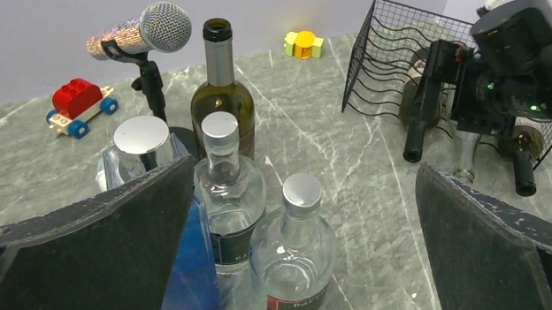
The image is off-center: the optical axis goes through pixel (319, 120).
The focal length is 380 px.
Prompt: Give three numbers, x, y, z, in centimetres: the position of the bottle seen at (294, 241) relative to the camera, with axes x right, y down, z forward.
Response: -2.4, 11.1, 35.2

